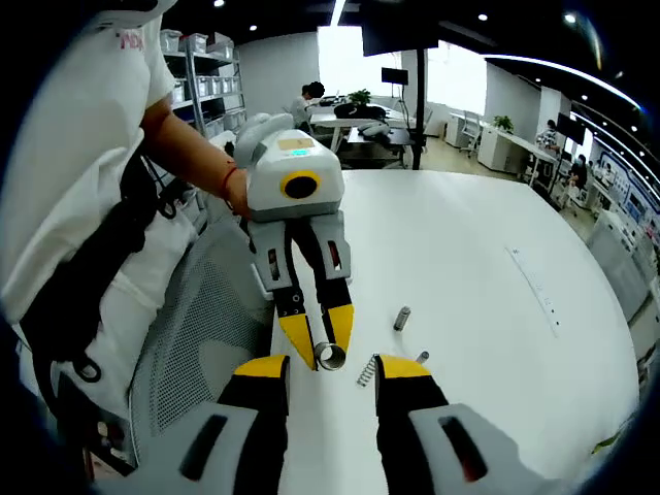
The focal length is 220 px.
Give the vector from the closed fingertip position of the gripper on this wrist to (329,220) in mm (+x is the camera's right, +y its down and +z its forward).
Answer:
(-8, -93, 65)

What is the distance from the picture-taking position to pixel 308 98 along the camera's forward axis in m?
2.65

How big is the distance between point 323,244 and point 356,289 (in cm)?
22.3

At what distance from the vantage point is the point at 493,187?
70.9cm

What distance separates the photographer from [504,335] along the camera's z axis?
287mm

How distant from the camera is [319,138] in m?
2.06

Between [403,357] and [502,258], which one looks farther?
[502,258]

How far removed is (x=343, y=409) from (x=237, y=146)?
0.32m

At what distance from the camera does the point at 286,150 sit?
0.13 meters

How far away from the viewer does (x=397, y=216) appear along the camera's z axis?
0.55 metres

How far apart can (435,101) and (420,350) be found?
5.14 m

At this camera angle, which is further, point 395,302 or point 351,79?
point 351,79

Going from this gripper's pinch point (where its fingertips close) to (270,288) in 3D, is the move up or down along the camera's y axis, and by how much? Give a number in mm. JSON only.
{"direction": "up", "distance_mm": 37}

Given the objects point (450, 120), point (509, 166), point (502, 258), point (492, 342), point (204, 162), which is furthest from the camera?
point (450, 120)

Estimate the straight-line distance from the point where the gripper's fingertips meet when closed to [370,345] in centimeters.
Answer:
20.5

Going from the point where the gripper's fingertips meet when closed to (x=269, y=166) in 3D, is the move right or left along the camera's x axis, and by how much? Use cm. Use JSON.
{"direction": "left", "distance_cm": 4.6}

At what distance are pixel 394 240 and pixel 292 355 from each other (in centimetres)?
32.5

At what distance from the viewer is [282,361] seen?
0.323ft

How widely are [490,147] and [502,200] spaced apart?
3248mm

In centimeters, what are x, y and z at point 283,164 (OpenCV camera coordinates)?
(-3.3, -5.9, 13.0)

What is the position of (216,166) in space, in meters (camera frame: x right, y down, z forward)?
(-0.145, -0.110, 0.225)

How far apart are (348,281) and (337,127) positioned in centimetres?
208.7

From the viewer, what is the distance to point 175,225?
0.766 ft

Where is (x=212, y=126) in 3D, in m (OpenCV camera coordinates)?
(-1.324, -1.421, 1.806)

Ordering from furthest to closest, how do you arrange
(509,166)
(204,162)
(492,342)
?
(509,166)
(492,342)
(204,162)

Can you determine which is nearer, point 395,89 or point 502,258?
point 502,258

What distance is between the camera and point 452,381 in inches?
9.91
